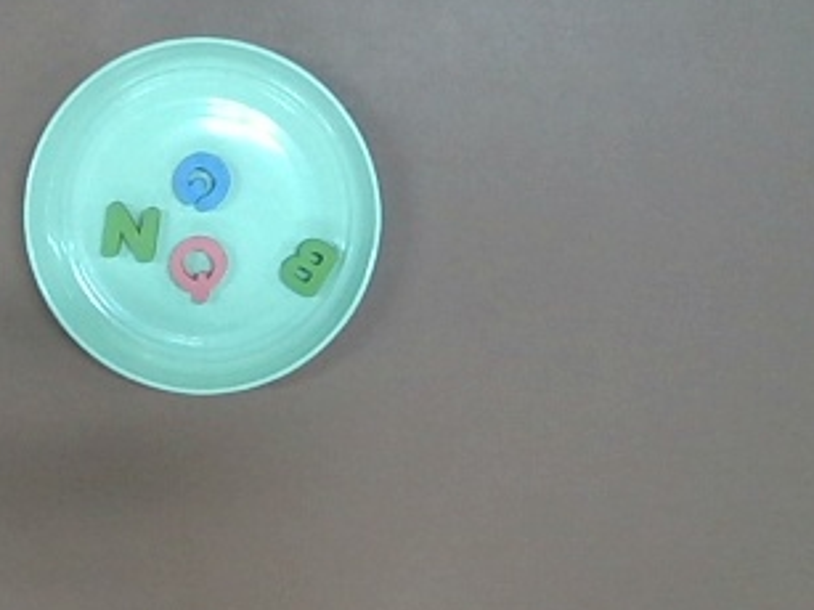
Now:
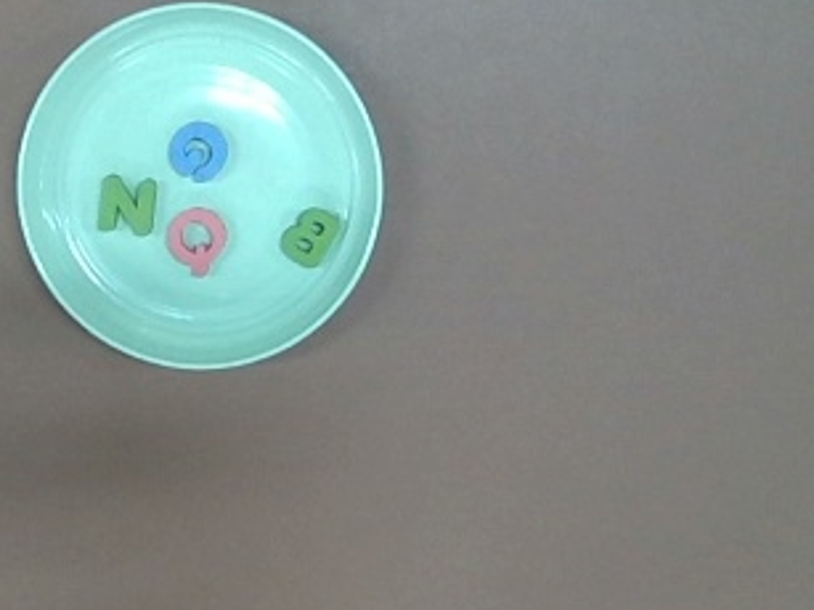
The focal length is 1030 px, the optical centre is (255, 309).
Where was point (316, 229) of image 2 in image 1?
[315, 259]
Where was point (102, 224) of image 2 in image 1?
[105, 250]
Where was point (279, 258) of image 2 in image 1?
[278, 287]
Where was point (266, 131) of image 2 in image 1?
[268, 163]
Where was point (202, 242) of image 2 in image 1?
[203, 270]
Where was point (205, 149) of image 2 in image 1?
[208, 179]
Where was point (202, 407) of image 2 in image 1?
[199, 431]
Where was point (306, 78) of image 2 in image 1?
[308, 112]
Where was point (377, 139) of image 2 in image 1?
[376, 173]
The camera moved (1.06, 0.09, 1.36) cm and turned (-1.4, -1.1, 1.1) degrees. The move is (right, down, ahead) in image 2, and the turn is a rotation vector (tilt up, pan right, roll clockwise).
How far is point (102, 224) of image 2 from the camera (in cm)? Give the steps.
In image 1: (105, 250)
Lens distortion: small
Without the rotation = (105, 250) rotated by (1.4, 1.1, -1.1) degrees = (124, 228)
Parallax in x = 124 − 102 = 22 px
Pixels from centre = 124 − 255 = -131 px
Depth = (focal length × move right − pixels from centre × move ahead) / parallax = (1030 × 1.06 − (-131) × 1.36) / 22 = (1091.8 − (-178.16)) / 22 = 1269.96 / 22 = 57.7 cm
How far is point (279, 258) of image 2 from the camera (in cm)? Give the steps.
In image 1: (278, 287)
Lens distortion: small
Without the rotation = (278, 287) rotated by (1.4, 1.1, -1.1) degrees = (297, 261)
Parallax in x = 297 − 279 = 18 px
Pixels from centre = 297 − 255 = 42 px
Depth = (focal length × move right − pixels from centre × move ahead) / parallax = (1030 × 1.06 − 42 × 1.36) / 18 = (1091.8 − 57.12) / 18 = 1034.68 / 18 = 57.5 cm
